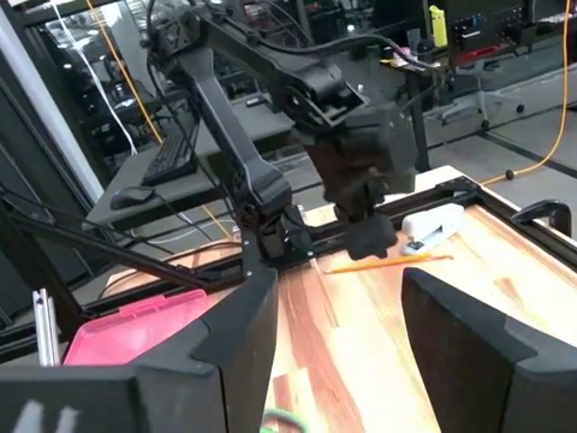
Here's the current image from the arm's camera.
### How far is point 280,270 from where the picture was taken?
Around 26.1 inches

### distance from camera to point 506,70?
Around 133.3 inches

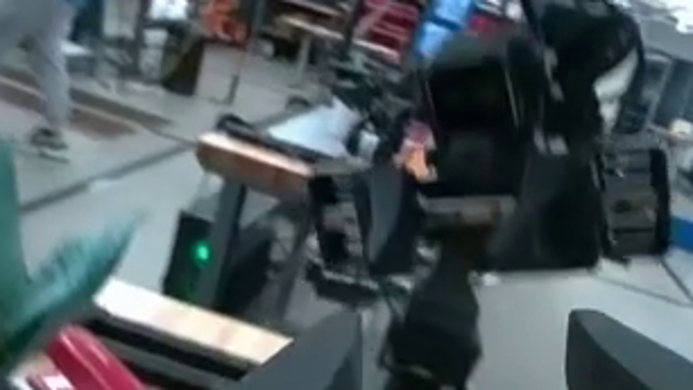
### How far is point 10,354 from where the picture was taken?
Around 18.6 inches

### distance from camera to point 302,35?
Around 210.9 inches

